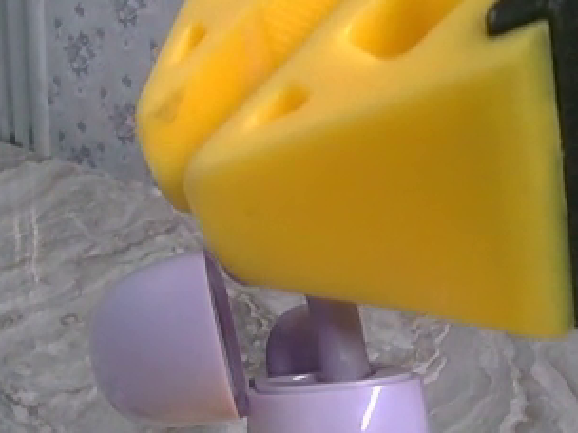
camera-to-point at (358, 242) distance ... 6.7 centimetres
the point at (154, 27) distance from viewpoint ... 80.9 centimetres
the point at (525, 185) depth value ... 6.1 centimetres
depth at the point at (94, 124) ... 88.3 centimetres
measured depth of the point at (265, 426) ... 7.9 centimetres
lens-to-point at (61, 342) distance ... 53.4 centimetres
